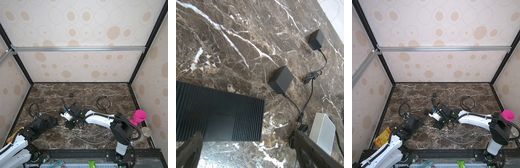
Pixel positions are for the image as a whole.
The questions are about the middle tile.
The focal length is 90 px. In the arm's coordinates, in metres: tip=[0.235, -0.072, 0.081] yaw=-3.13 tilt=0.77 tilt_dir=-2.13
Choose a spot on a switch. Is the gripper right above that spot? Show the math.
Switch: pixel (209, 113)
Where the gripper would land: (230, 126)
Gap right in the picture ≈ -0.030 m
Gap up in the picture ≈ 0.017 m
Picture right, in the arm's axes = (cos(yaw), sin(yaw)) = (cos(-3.13), sin(-3.13)) = (-1.000, -0.012)
Picture up, in the arm's axes = (-sin(yaw), cos(yaw)) = (0.012, -1.000)
Move = gap right · picture right + gap up · picture up = -0.030 · (-1.000, -0.012) + 0.017 · (0.012, -1.000) = (0.030, -0.017) m
New position = tip + move = (0.235, -0.072) + (0.030, -0.017) = (0.265, -0.089) m
Distance to move = √(0.030² + (-0.017)²) = 0.034 m
Lined up (within 0.02 m)? 0.034 ≥ 0.02, so no
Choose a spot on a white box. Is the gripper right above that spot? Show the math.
White box: pixel (322, 133)
Where the gripper would land: (230, 126)
Gap right in the picture ≈ 0.249 m
Gap up in the picture ≈ -0.047 m
Picture right, in the arm's axes = (cos(yaw), sin(yaw)) = (cos(-3.13), sin(-3.13)) = (-1.000, -0.012)
Picture up, in the arm's axes = (-sin(yaw), cos(yaw)) = (0.012, -1.000)
Move = gap right · picture right + gap up · picture up = 0.249 · (-1.000, -0.012) + (-0.047) · (0.012, -1.000) = (-0.250, 0.044) m
New position = tip + move = (0.235, -0.072) + (-0.250, 0.044) = (-0.015, -0.028) m
Distance to move = √((-0.250)² + 0.044²) = 0.254 m
Lined up (within 0.02 m)? 0.254 ≥ 0.02, so no
